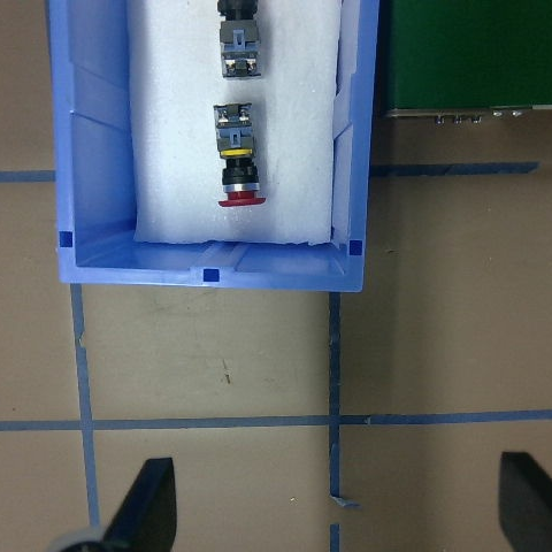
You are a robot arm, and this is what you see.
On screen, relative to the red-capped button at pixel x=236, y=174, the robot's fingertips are lower.
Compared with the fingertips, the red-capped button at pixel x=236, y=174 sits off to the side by 5.6 cm left.
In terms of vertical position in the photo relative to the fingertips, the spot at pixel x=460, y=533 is further down.
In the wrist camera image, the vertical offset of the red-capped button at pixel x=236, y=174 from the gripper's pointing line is 11.1 cm up.
